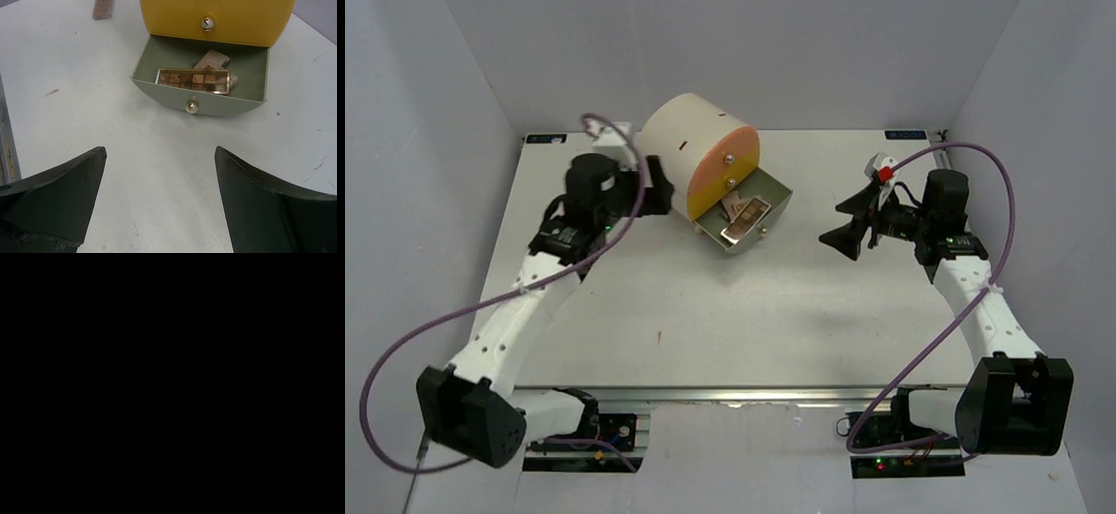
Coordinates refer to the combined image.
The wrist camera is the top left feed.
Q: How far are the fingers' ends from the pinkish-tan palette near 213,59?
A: roughly 30.6cm
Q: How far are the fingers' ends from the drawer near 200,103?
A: roughly 21.8cm
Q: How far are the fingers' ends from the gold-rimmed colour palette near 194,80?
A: roughly 24.5cm
